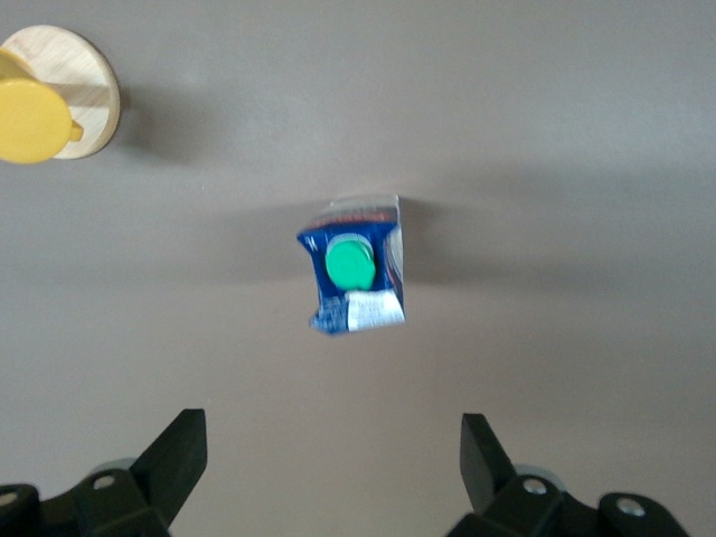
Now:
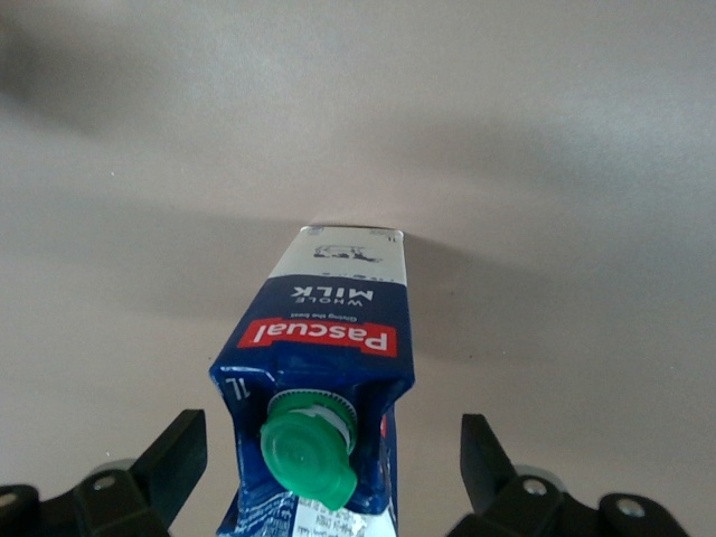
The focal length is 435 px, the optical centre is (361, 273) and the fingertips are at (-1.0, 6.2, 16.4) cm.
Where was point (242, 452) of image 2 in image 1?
[317, 276]
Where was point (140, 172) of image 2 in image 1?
[220, 185]
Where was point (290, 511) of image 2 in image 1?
[345, 309]
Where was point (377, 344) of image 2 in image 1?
[377, 219]
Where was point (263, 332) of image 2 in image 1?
[318, 224]
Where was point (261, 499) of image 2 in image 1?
[330, 301]
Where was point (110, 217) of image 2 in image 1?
[200, 219]
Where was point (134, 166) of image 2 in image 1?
[216, 180]
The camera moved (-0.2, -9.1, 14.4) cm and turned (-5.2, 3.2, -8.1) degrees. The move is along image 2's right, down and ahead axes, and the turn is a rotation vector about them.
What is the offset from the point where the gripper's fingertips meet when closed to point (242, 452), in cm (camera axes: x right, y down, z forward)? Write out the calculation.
Match in image 1: (317, 276)
Lens distortion: small
Corrected for the turn = (317, 276) rotated by (5.2, -3.2, 8.1) degrees = (295, 228)
Shift in y = 228 − 452 = -224 px
Pixels from centre = 228 − 273 = -45 px
Depth = (focal length × move down − pixels from centre × move ahead) ÷ shift = (435 × (-9.1) − (-45) × 14.4) ÷ (-224) = (-3958.5 − (-648)) ÷ (-224) = -3310.5 ÷ (-224) = 14.8 cm
Right of the camera = (x − centre x) × depth ÷ focal length = (242 − 361) × 14.8 ÷ 435 = -4.0 cm
Down from the camera = (y − centre y) × depth ÷ focal length = (452 − 273) × 14.8 ÷ 435 = 6.1 cm
Offset = (right, down, depth) − fingertips = (-4.0, 6.1, 14.8) − (-1.0, 6.2, 16.4) = (-3.0, -0.1, -1.6) cm
Is that point where the fingertips would close? maybe
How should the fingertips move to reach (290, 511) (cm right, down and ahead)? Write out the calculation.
Match in image 1: (345, 309)
Lens distortion: small
Corrected for the turn = (345, 309) rotated by (5.2, -3.2, 8.1) degrees = (319, 265)
Shift in y = 265 − 511 = -246 px
Pixels from centre = 265 − 273 = -8 px
Depth = (focal length × move down − pixels from centre × move ahead) ÷ shift = (435 × (-9.1) − (-8) × 14.4) ÷ (-246) = (-3958.5 − (-115.2)) ÷ (-246) = -3843.3 ÷ (-246) = 15.6 cm
Right of the camera = (x − centre x) × depth ÷ focal length = (290 − 361) × 15.6 ÷ 435 = -2.5 cm
Down from the camera = (y − centre y) × depth ÷ focal length = (511 − 273) × 15.6 ÷ 435 = 8.5 cm
Offset = (right, down, depth) − fingertips = (-2.5, 8.5, 15.6) − (-1.0, 6.2, 16.4) = (-1.5, 2.3, -0.8) cm
Is that point where the fingertips would close? no
